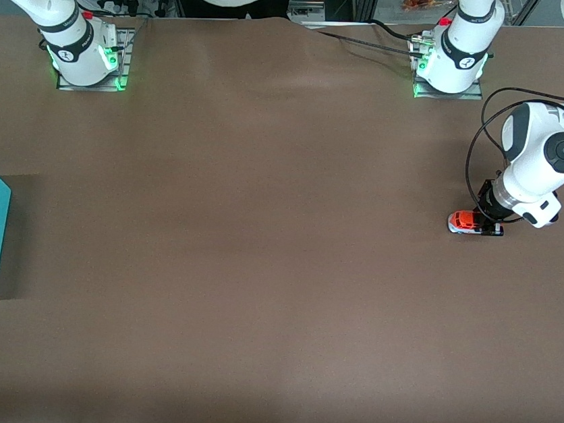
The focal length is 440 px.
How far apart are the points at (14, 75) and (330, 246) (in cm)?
103.2
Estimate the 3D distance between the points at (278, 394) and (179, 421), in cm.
22.9
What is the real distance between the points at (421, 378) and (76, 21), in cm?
119.5
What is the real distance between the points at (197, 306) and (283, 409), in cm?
30.6
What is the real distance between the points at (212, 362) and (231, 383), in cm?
6.4
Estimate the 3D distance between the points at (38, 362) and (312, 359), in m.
0.631
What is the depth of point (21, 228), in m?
1.117
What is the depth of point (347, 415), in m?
0.980
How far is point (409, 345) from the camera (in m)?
1.023
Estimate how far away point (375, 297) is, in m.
1.060
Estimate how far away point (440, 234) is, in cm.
111.3
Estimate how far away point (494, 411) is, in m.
0.980
